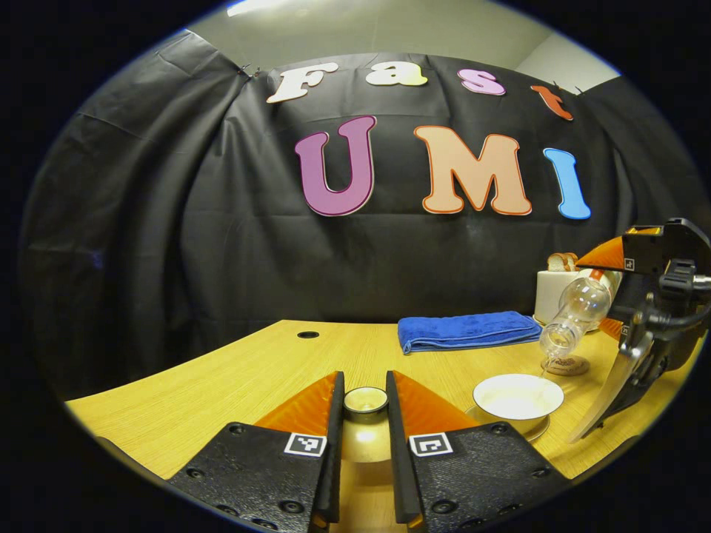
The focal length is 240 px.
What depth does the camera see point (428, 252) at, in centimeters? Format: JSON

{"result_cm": 61.7}

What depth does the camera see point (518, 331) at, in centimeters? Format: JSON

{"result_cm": 41.2}

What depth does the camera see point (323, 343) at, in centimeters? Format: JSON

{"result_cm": 49.4}

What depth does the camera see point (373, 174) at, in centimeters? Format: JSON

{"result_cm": 56.6}

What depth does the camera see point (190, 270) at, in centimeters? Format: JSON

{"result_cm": 57.3}

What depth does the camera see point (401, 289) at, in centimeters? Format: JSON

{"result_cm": 64.2}

